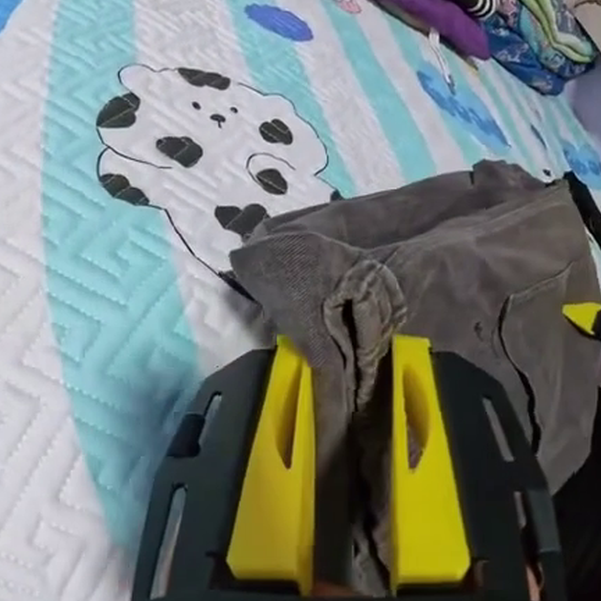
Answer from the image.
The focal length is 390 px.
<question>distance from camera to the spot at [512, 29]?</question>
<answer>907 millimeters</answer>
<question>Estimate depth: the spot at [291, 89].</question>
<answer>402 millimeters</answer>
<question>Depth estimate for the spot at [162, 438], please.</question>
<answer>203 millimeters</answer>
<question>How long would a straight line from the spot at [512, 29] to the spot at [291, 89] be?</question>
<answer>1001 millimeters</answer>
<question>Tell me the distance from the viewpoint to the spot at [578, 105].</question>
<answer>1256 millimeters</answer>
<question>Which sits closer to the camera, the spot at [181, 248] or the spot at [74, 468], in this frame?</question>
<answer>The spot at [74, 468]</answer>
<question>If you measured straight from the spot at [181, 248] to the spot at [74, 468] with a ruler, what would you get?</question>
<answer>150 millimeters</answer>
